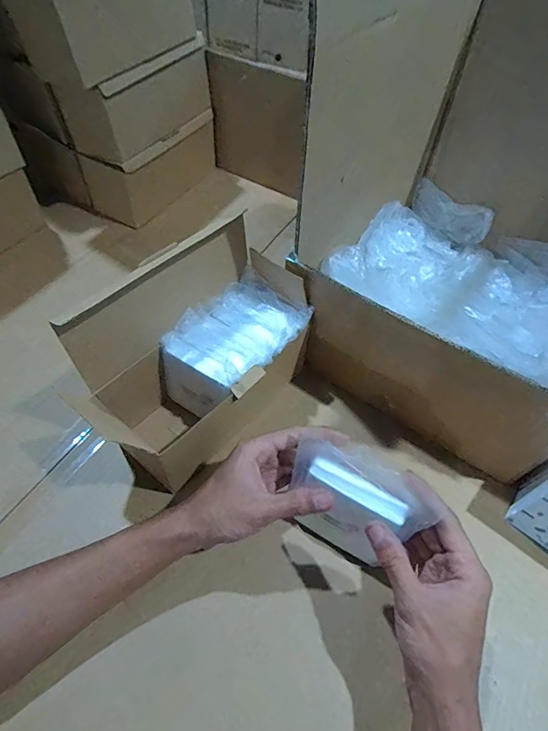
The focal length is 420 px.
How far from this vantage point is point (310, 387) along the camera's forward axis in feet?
1.689

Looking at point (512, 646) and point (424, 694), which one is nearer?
point (424, 694)

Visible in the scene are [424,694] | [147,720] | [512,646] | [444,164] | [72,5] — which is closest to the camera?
[424,694]

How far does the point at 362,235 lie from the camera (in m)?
0.523

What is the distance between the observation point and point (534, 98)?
1.541 ft

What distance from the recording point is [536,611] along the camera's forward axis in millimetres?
385

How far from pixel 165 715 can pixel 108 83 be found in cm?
65.1

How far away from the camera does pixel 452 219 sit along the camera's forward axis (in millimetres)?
590

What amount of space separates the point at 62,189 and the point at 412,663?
0.722 meters

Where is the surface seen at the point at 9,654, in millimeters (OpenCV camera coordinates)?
(-193, 211, 308)

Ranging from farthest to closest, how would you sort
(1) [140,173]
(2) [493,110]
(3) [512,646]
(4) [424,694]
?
(1) [140,173] > (2) [493,110] > (3) [512,646] > (4) [424,694]

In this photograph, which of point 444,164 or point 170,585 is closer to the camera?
point 170,585

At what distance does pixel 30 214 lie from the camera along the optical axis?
0.631 m

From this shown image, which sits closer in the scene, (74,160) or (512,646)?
(512,646)

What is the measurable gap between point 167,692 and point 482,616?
9.98 inches

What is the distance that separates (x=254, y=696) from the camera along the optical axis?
0.343 m

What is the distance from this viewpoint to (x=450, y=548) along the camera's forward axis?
1.055 feet

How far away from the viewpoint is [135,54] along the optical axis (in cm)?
54.2

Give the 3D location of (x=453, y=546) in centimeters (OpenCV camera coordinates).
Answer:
(13.6, 13.8, 32.1)

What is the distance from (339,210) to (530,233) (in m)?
0.287

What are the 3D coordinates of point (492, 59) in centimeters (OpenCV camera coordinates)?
(23.6, -33.1, 45.7)

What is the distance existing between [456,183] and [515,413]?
332 millimetres

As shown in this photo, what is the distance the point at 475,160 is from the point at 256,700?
626mm
